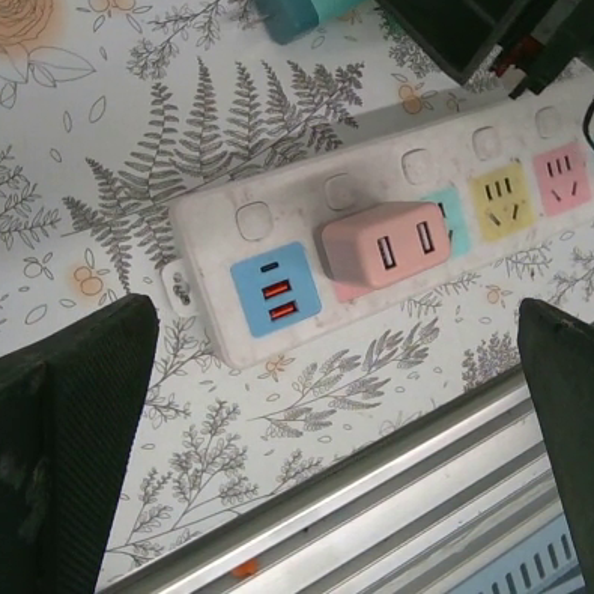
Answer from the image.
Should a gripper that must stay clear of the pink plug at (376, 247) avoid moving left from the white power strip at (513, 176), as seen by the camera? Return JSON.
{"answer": "yes"}
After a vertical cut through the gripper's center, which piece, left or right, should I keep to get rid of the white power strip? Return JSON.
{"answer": "left"}
